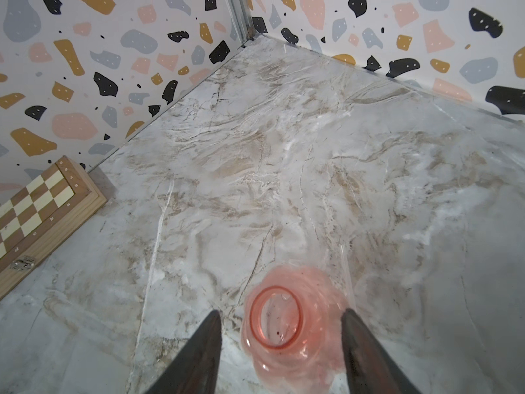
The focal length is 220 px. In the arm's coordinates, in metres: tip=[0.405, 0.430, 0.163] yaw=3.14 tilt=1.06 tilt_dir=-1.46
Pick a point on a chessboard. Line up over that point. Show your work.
Chessboard: at (22, 221)
Spot straight below the gripper: (312, 338)
Error right in the image ≈ -0.404 m
Error up in the image ≈ 0.134 m
Image right, in the arm's axes = (cos(yaw), sin(yaw)) = (cos(3.14), sin(3.14)) = (-1.000, 0.002)
Image up, in the arm's axes = (-sin(yaw), cos(yaw)) = (-0.002, -1.000)
Move = error right · image right + error up · image up = -0.404 · (-1.000, 0.002) + 0.134 · (-0.002, -1.000) = (0.404, -0.135) m
Target = tip + move = (0.405, 0.430) + (0.404, -0.135) = (0.809, 0.295) m
Length of the move = √(0.404² + (-0.135)²) = 0.426 m
Lined up to begin with (within 0.02 m)? 0.426 ≥ 0.02, so no
